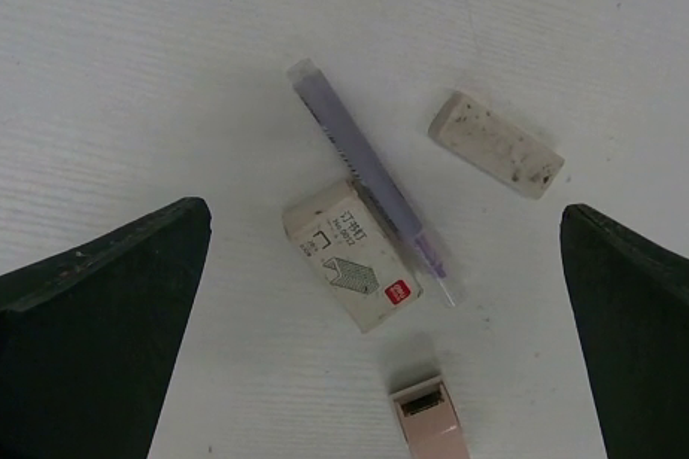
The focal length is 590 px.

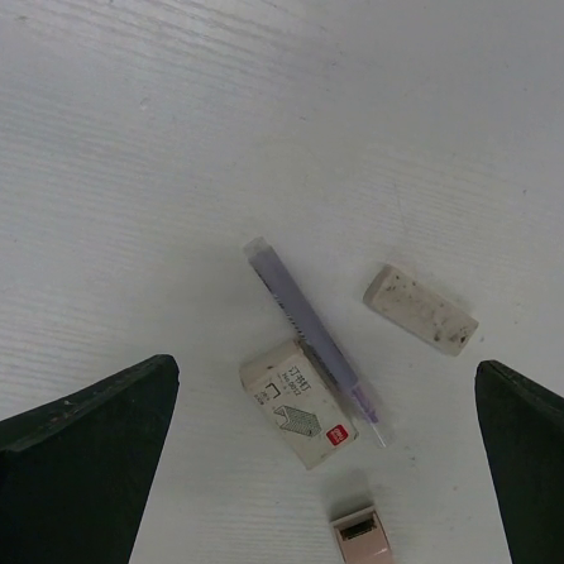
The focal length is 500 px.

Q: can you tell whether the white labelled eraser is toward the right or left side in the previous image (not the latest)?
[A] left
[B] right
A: B
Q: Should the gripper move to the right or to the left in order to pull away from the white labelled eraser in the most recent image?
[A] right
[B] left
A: B
